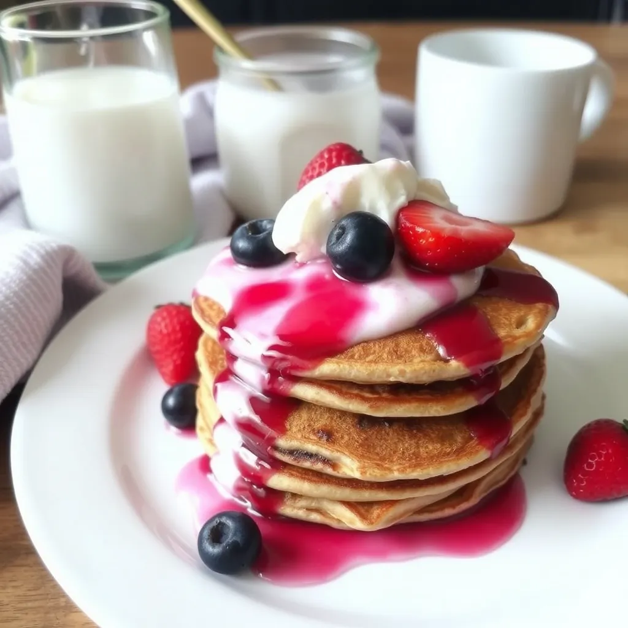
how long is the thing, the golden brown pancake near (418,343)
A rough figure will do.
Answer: roughly 4 inches
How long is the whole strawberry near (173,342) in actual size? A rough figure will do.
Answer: roughly 1 inch
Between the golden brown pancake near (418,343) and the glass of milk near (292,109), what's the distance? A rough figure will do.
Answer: roughly 6 inches
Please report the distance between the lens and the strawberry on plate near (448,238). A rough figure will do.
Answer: roughly 12 inches
